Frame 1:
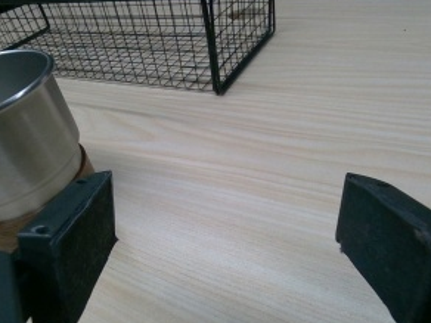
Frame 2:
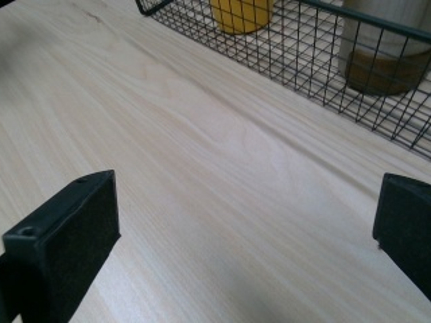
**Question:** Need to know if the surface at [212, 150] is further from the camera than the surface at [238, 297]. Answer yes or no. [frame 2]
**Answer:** yes

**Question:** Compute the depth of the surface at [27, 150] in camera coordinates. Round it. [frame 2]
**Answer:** About 0.26 m from the camera.

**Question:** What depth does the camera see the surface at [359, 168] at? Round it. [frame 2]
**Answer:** Close to 0.19 m.

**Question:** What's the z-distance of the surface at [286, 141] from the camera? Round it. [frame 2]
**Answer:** Somewhere near 0.21 m.

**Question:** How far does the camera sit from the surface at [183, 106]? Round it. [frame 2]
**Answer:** About 0.25 m from the camera.

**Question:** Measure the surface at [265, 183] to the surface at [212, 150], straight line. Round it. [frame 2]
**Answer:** About 0.05 m, straight-line.

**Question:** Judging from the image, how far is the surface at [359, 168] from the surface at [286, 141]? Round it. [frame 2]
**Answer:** Around 0.05 m, point to point.

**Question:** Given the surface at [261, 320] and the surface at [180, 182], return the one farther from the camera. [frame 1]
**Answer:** That's the surface at [180, 182].

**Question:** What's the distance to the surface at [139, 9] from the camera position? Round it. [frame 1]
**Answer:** 0.54 m.

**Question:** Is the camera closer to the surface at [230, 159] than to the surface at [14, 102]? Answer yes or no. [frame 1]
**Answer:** no

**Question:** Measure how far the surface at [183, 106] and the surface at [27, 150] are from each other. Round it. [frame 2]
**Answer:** Straight line: 0.14 m.

